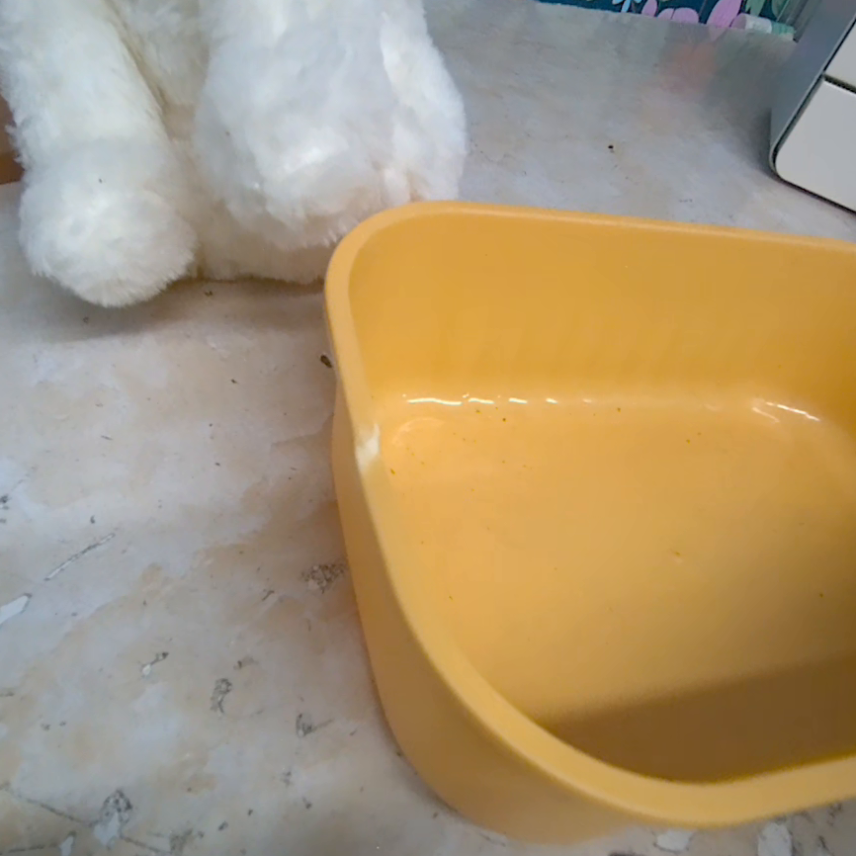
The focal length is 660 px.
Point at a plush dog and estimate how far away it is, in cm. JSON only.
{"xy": [223, 76], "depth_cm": 14.7}
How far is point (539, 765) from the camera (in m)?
0.099
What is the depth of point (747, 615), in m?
0.213
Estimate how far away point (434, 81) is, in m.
0.198
